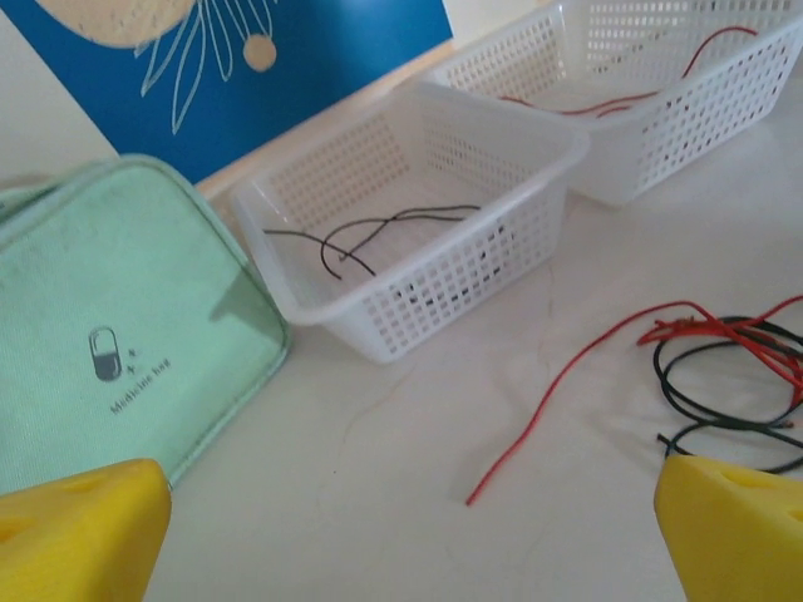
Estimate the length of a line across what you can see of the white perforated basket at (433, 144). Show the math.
Physical size ≈ 25.8 cm
Edge pixels: (273, 296), (564, 125)
Apparent size = √((564 − 273)² + (296 − 125)²) = 338 px
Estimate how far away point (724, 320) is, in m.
0.324
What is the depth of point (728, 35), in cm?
47.8
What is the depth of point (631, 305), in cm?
36.6
